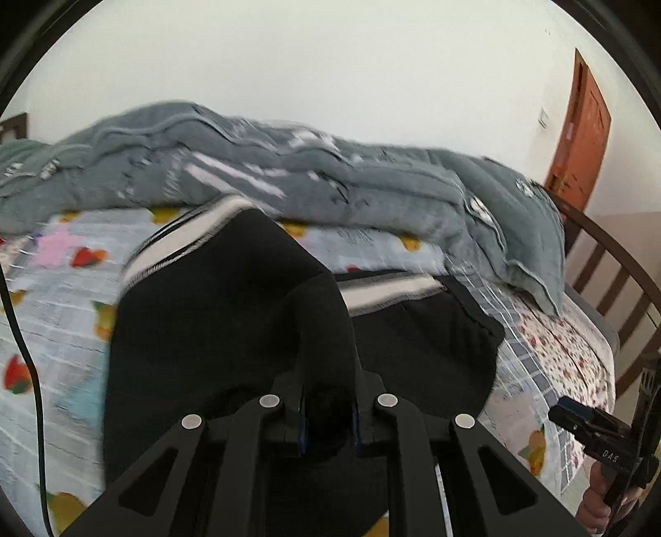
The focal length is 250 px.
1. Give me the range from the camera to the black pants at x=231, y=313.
208 millimeters
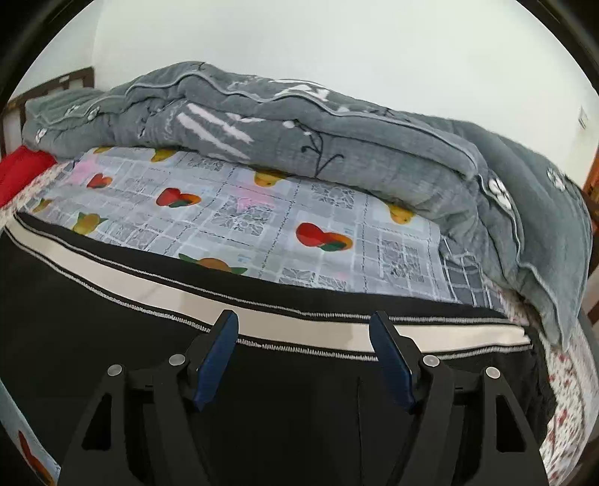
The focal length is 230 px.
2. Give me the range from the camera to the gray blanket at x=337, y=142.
336 millimeters
